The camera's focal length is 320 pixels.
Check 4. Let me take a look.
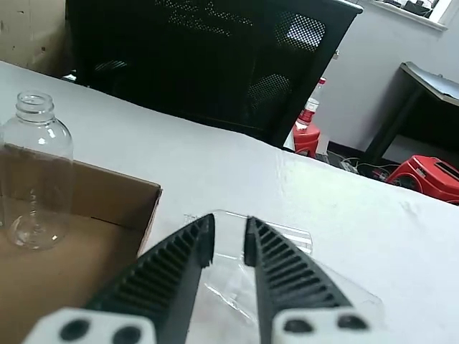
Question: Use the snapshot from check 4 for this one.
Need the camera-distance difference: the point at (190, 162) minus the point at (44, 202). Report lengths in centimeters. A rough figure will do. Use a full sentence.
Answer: How much farther the point at (190, 162) is than the point at (44, 202) from the camera: 16 centimeters.

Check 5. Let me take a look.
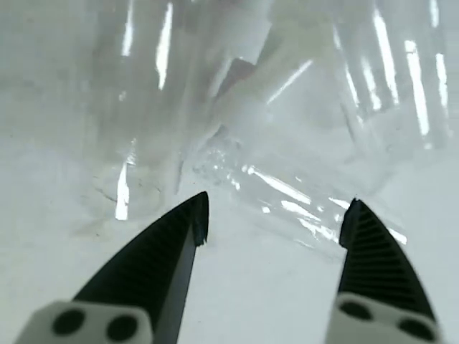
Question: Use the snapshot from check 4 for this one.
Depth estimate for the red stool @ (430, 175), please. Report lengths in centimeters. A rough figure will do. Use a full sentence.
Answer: The camera's distance to the red stool @ (430, 175) comes out to 163 centimeters.

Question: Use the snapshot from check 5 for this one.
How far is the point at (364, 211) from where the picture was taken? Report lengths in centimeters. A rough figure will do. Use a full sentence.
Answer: The camera is separated from the point at (364, 211) by 12 centimeters.

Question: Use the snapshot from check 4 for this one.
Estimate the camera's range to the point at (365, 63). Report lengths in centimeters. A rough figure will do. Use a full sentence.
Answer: The camera is separated from the point at (365, 63) by 212 centimeters.

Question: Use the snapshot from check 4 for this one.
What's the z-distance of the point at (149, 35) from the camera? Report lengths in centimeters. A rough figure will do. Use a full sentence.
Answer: The camera sees the point at (149, 35) at a depth of 54 centimeters.

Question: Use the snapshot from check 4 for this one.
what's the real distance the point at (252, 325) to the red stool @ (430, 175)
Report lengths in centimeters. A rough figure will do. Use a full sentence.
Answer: The straight-line distance between the point at (252, 325) and the red stool @ (430, 175) is 168 centimeters.

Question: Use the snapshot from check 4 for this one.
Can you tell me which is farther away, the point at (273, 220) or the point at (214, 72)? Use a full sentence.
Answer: Of the point at (273, 220) and the point at (214, 72), the camera is farther from the point at (214, 72).

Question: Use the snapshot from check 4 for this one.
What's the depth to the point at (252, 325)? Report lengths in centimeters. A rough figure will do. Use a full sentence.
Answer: The camera's distance to the point at (252, 325) comes out to 26 centimeters.

